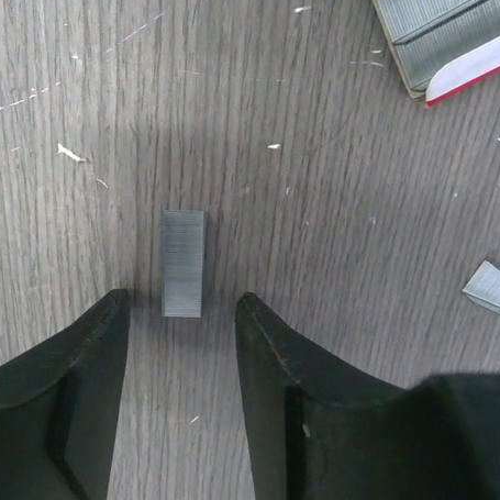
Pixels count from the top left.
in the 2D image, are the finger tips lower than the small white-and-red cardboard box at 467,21 yes
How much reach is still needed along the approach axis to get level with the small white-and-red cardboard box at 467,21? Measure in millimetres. 34
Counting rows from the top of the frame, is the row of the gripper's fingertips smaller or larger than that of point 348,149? larger
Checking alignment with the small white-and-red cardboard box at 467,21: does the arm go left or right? right
